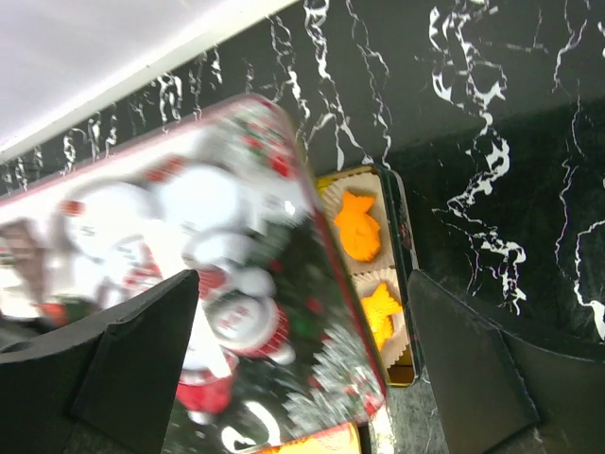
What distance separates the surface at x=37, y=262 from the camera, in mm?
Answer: 182
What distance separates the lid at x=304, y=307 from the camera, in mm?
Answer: 170
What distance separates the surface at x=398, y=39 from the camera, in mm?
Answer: 319
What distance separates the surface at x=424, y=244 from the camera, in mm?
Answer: 312
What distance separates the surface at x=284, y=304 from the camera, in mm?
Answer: 170
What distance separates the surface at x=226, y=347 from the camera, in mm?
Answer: 175
